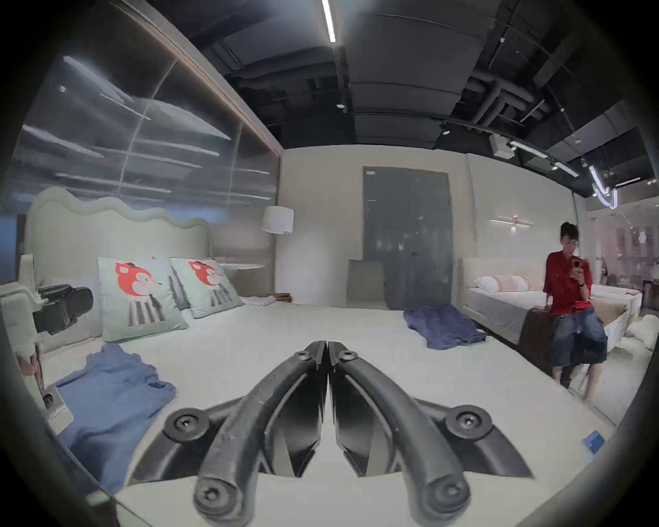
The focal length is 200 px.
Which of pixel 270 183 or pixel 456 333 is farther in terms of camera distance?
pixel 270 183

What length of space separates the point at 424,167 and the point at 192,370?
11.540ft

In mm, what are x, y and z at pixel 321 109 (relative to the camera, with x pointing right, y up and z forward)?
(-153, 2885, 2911)

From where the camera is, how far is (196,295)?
2.964 feet

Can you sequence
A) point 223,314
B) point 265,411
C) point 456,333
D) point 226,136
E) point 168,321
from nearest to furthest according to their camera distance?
point 265,411, point 168,321, point 456,333, point 223,314, point 226,136

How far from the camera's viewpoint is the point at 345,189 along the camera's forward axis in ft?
9.473

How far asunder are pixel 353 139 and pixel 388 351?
3.273 meters

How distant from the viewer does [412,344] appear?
69.1cm

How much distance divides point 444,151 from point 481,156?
0.794 metres

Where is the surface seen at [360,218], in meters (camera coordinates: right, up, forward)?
(0.464, 0.688, 2.855)

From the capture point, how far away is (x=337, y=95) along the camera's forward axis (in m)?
2.548

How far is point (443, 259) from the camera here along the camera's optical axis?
2.670 metres

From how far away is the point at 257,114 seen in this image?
3032mm

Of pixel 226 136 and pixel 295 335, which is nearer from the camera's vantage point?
pixel 295 335

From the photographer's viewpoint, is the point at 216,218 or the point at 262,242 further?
the point at 262,242

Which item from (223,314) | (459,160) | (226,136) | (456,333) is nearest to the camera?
(456,333)

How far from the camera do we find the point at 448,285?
8.737 feet

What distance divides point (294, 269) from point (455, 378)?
271.8 centimetres

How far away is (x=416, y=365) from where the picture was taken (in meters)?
0.532

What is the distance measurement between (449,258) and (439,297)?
62.4cm

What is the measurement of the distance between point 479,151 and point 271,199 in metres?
3.844

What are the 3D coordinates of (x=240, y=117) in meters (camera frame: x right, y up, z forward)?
(-1.095, 1.807, 1.795)

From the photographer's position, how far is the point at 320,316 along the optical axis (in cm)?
108.0
